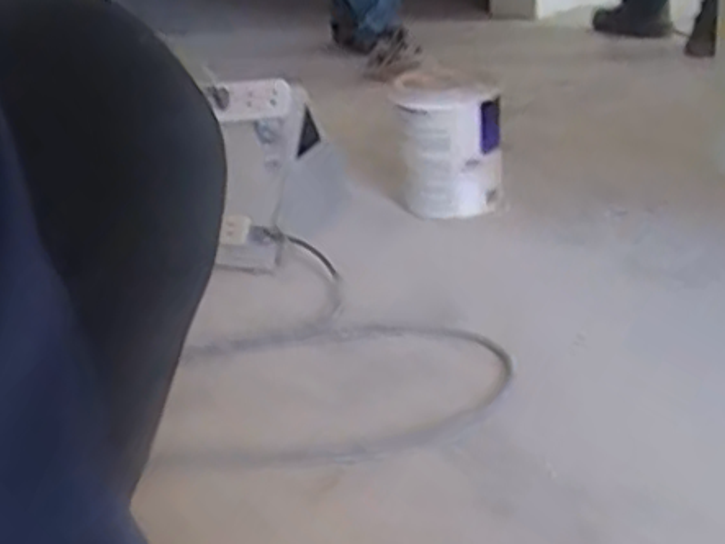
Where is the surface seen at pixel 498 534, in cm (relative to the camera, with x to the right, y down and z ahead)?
(11.6, 22.4, 78.0)

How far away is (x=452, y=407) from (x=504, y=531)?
229mm

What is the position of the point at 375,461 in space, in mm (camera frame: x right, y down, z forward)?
(13, 184, 893)

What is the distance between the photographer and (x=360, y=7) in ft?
8.242

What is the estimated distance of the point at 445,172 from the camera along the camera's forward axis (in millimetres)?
1452

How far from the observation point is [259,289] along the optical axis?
4.419ft

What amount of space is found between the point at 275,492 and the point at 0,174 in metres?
0.602

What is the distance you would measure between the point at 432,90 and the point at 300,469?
0.751 m

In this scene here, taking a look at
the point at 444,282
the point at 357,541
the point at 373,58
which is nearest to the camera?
the point at 357,541

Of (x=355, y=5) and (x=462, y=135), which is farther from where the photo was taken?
(x=355, y=5)

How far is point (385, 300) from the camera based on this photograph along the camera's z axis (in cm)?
163.1

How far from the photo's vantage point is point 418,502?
82.6 cm

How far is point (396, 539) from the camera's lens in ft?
2.512

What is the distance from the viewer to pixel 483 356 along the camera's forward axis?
108.4cm

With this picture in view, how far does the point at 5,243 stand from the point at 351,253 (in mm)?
1461

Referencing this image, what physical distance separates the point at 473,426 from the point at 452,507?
0.157 metres

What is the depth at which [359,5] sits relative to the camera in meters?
2.521

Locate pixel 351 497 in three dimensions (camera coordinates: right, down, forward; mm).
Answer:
(-10, 200, 820)

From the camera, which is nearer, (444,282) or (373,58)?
(444,282)

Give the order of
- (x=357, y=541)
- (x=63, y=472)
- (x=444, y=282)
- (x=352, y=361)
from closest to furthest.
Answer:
(x=63, y=472) < (x=357, y=541) < (x=352, y=361) < (x=444, y=282)

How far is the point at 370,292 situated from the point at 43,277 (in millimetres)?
1416

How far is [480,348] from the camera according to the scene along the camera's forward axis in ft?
3.606

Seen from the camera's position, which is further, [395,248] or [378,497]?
[395,248]
